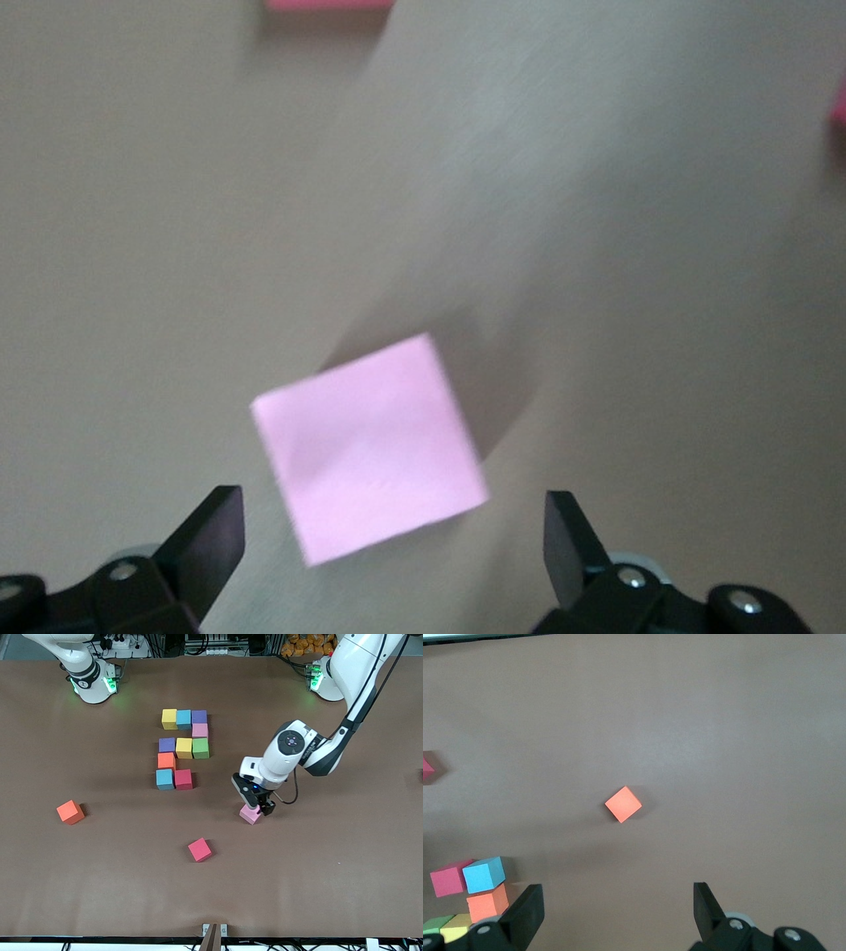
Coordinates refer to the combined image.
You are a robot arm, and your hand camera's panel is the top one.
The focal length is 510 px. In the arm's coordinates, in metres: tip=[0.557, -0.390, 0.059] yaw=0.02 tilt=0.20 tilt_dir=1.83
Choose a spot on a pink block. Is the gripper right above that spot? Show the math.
Pink block: pixel (371, 447)
Spot straight below the gripper: (397, 512)
Offset right in the image ~ -0.008 m
Offset up in the image ~ 0.021 m
Image right, in the arm's axes = (cos(yaw), sin(yaw)) = (cos(0.02), sin(0.02)) = (1.000, 0.020)
Image up, in the arm's axes = (-sin(yaw), cos(yaw)) = (-0.020, 1.000)
Move = offset right * image right + offset up * image up = -0.008 * (1.000, 0.020) + 0.021 * (-0.020, 1.000) = (-0.008, 0.021) m
Goal = tip + move = (0.557, -0.390) + (-0.008, 0.021) = (0.549, -0.369) m
Distance to move = sqrt((-0.008)**2 + 0.021**2) = 0.022 m
Lined up (within 0.02 m)? 0.022 >= 0.02, so no
